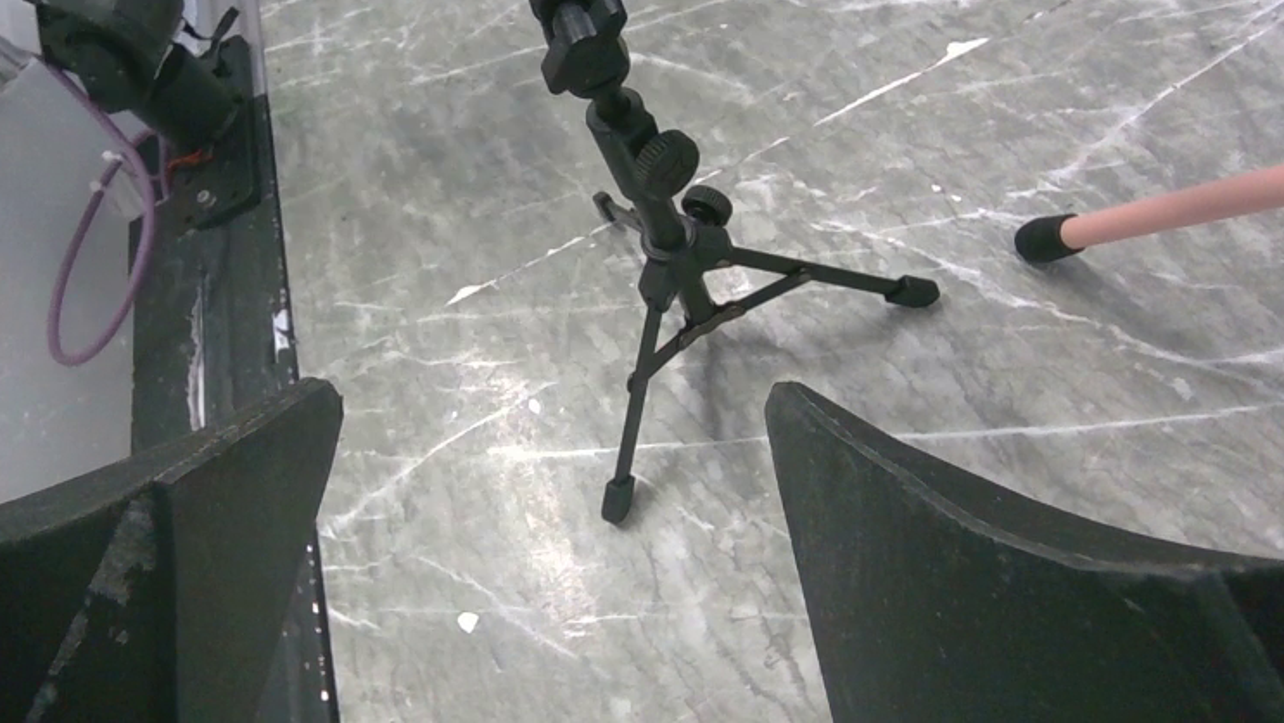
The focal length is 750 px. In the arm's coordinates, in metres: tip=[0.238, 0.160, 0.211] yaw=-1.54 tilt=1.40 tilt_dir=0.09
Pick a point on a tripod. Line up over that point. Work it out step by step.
Tripod: pixel (650, 156)
Where the gripper would land: (723, 576)
Error right in the image ≈ 0.015 m, ignoring height (the point only appears left of the landing spot because of the viewpoint)
Error up in the image ≈ 0.094 m
Image right, in the arm's axes = (cos(yaw), sin(yaw)) = (cos(-1.54), sin(-1.54)) = (0.031, -1.000)
Image up, in the arm's axes = (-sin(yaw), cos(yaw)) = (1.000, 0.031)
Move = error right × image right + error up × image up = 0.015 × (0.031, -1.000) + 0.094 × (1.000, 0.031) = (0.094, -0.012) m
New position = tip + move = (0.238, 0.160) + (0.094, -0.012) = (0.332, 0.148) m
Length of the move = √(0.094² + (-0.012)²) = 0.095 m
Lined up to begin with (within 0.02 m)? 0.095 ≥ 0.02, so no
